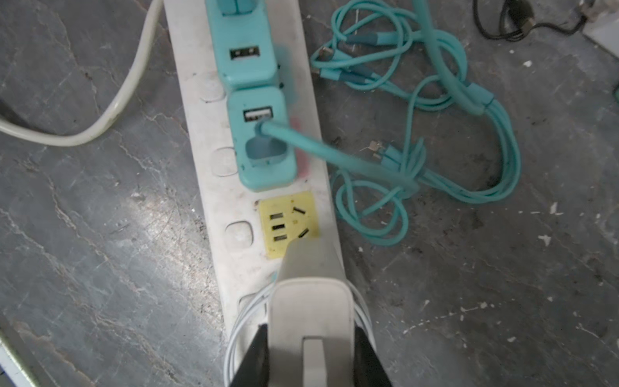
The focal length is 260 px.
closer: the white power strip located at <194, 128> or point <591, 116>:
The white power strip located at <194, 128>.
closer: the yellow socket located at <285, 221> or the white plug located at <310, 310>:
The white plug.
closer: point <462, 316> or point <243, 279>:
Point <243, 279>.
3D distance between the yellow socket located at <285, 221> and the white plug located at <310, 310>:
8.4 cm.
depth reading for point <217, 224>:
15.7 cm.
